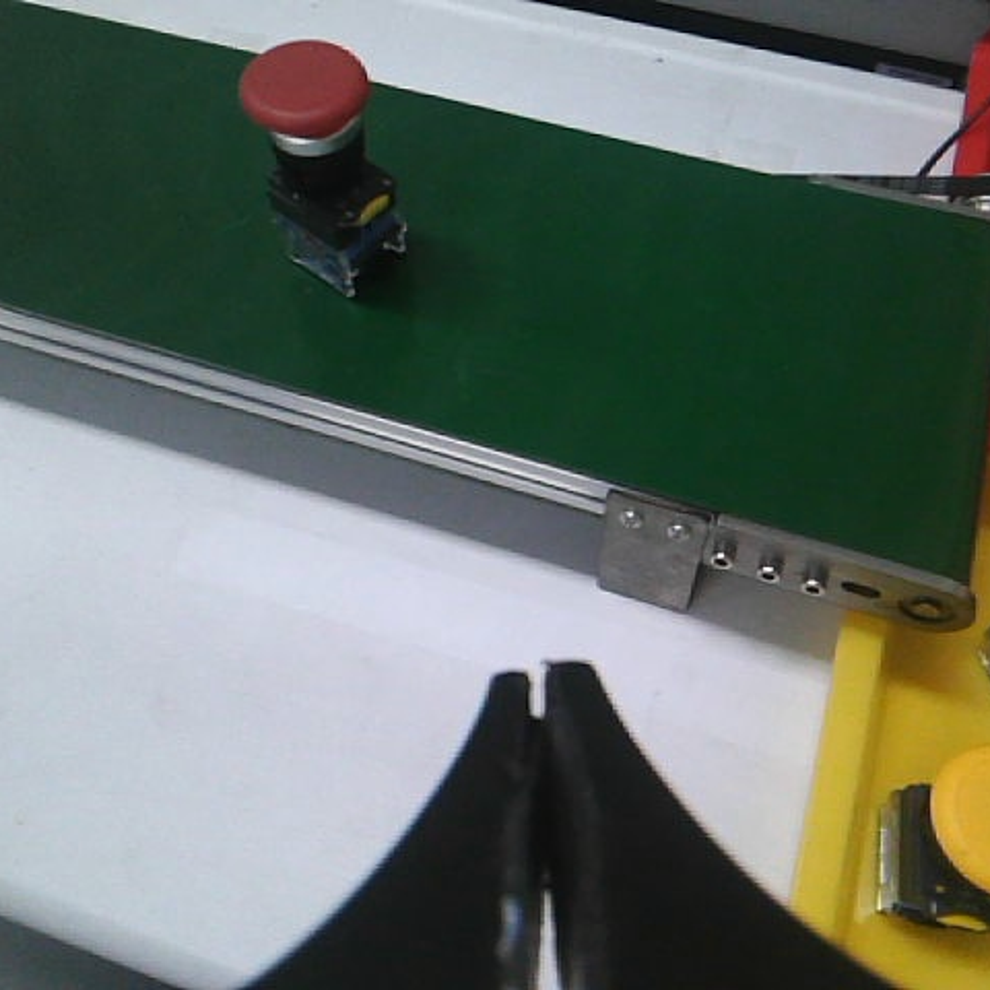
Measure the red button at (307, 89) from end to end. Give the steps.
Physical size: about 3.7 cm
Edge pixels: (240, 89), (368, 89)
Size in pixels = 368 - 240 = 128 px
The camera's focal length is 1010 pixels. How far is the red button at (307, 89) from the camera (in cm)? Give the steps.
Depth = focal length * physical size / size in pixels = 1010 * 3.7 / 128 = 29.2 cm
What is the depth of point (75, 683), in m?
0.356
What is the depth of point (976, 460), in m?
0.320
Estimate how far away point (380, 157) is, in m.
0.389
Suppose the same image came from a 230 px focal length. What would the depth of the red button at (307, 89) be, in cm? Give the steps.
Depth = focal length * physical size / size in pixels = 230 * 3.7 / 128 = 6.6 cm
